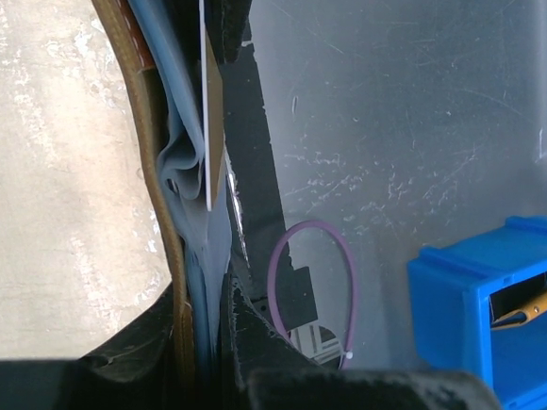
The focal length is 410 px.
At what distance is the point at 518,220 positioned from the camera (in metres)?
0.54

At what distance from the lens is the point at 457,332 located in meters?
0.44

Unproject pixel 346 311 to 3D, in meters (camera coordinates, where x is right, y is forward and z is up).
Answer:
(0.083, 0.476, -0.123)

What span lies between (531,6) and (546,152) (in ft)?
0.60

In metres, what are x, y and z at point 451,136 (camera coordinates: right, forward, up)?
(0.206, 0.496, 0.080)

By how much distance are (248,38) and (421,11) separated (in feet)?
0.66

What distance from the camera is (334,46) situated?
0.42 m

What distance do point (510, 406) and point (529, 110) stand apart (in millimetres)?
349

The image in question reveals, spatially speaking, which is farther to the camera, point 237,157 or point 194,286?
point 237,157

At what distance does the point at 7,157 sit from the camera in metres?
0.32

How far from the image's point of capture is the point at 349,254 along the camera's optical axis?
465 mm

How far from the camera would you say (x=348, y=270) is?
0.47 metres

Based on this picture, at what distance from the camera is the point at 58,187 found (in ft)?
1.11

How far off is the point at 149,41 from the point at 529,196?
1.988 feet

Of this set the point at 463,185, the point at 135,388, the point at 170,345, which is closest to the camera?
the point at 135,388

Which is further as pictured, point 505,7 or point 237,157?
point 505,7

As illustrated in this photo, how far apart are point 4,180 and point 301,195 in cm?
27.8

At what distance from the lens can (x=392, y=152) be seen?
1.531ft

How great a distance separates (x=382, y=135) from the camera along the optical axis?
458mm

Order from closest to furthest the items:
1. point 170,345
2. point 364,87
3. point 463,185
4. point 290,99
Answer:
point 170,345, point 290,99, point 364,87, point 463,185

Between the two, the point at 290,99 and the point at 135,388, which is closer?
the point at 135,388

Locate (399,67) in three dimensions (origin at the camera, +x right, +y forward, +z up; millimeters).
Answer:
(134, 453, 148)

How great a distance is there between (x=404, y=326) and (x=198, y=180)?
0.49 meters
